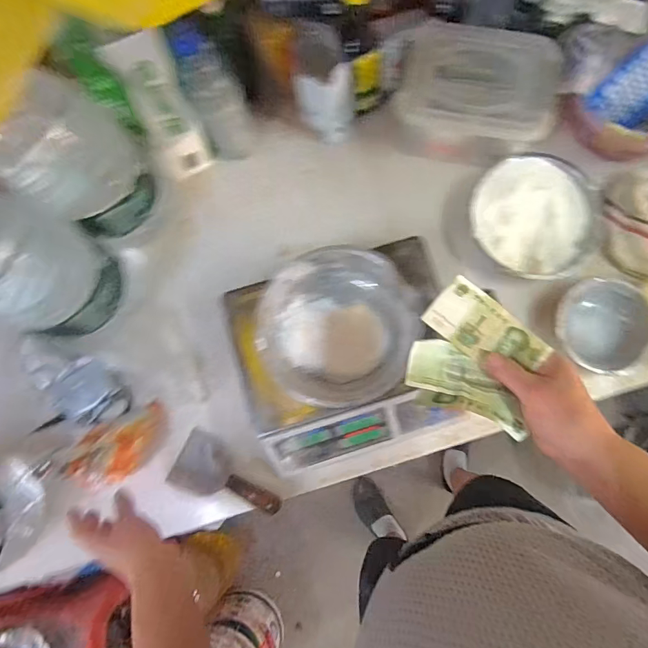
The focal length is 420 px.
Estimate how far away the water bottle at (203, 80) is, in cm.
66.9
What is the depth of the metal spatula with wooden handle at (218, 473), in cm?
70.2
